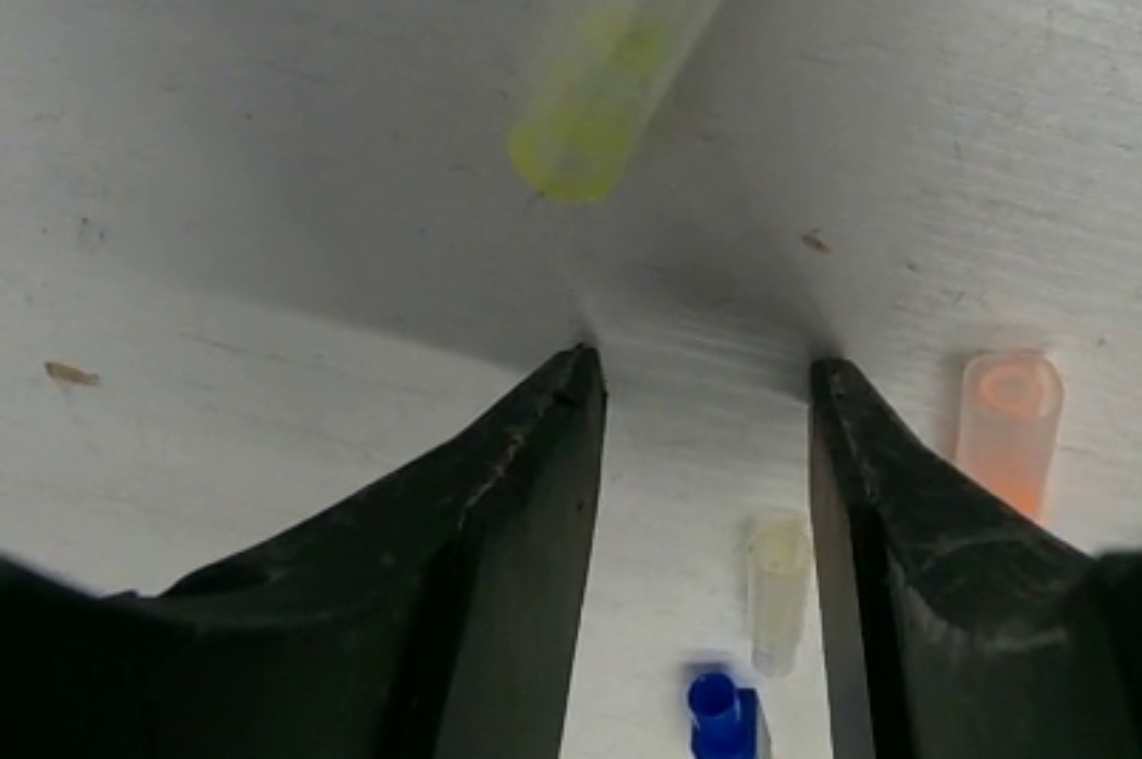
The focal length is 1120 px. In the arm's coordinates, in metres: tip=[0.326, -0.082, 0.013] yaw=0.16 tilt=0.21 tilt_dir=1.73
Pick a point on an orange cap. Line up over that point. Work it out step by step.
Orange cap: at (1010, 429)
Where the gripper would land: (701, 377)
Offset right in the image ≈ 0.042 m
Offset up in the image ≈ -0.007 m
Image right, in the arm's axes = (cos(yaw), sin(yaw)) = (cos(0.16), sin(0.16)) = (0.987, 0.159)
Image up, in the arm's axes = (-sin(yaw), cos(yaw)) = (-0.159, 0.987)
Move = offset right · image right + offset up · image up = 0.042 · (0.987, 0.159) + (-0.007) · (-0.159, 0.987) = (0.043, 0.000) m
New position = tip + move = (0.326, -0.082) + (0.043, 0.000) = (0.369, -0.082) m
Distance to move = √(0.043² + 0.000²) = 0.043 m
Lined up before moving (within 0.02 m)? 0.043 ≥ 0.02, so no
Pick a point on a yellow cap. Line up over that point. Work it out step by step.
Yellow cap: at (622, 55)
Where the gripper would land: (701, 377)
Offset right in the image ≈ -0.007 m
Offset up in the image ≈ 0.050 m
Image right, in the arm's axes = (cos(yaw), sin(yaw)) = (cos(0.16), sin(0.16)) = (0.987, 0.159)
Image up, in the arm's axes = (-sin(yaw), cos(yaw)) = (-0.159, 0.987)
Move = offset right · image right + offset up · image up = -0.007 · (0.987, 0.159) + 0.050 · (-0.159, 0.987) = (-0.015, 0.048) m
New position = tip + move = (0.326, -0.082) + (-0.015, 0.048) = (0.311, -0.034) m
Distance to move = √((-0.015)² + 0.048²) = 0.050 m
Lined up before moving (within 0.02 m)? 0.050 ≥ 0.02, so no
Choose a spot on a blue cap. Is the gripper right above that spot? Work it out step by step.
Blue cap: at (729, 737)
Where the gripper would land: (701, 377)
Offset right in the image ≈ 0.003 m
Offset up in the image ≈ -0.084 m
Image right, in the arm's axes = (cos(yaw), sin(yaw)) = (cos(0.16), sin(0.16)) = (0.987, 0.159)
Image up, in the arm's axes = (-sin(yaw), cos(yaw)) = (-0.159, 0.987)
Move = offset right · image right + offset up · image up = 0.003 · (0.987, 0.159) + (-0.084) · (-0.159, 0.987) = (0.016, -0.082) m
New position = tip + move = (0.326, -0.082) + (0.016, -0.082) = (0.342, -0.164) m
Distance to move = √(0.016² + (-0.082)²) = 0.084 m
Lined up (within 0.02 m)? 0.084 ≥ 0.02, so no
